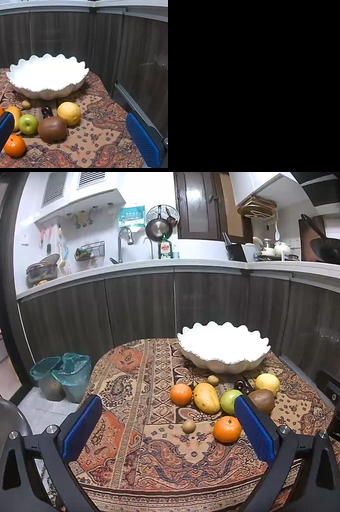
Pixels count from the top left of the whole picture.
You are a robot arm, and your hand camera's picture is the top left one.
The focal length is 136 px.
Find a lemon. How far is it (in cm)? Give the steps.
Pixel: (69, 113)
Endpoints: (61, 103), (79, 122)
Span in the image = sqrt((79 - 61)^2 + (122 - 103)^2) = 26 px
Physical span: about 6.2 cm
Depth = focal length * physical span / span in the image = 136 * 6.2 / 26 = 32.4 cm
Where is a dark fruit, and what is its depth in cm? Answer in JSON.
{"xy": [47, 112], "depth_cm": 33.2}
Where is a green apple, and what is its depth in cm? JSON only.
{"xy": [28, 124], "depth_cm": 27.3}
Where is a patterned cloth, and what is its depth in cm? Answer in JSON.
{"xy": [79, 158], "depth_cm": 22.9}
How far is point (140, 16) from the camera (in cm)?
40.1
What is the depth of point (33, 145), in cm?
25.6
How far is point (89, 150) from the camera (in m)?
0.247
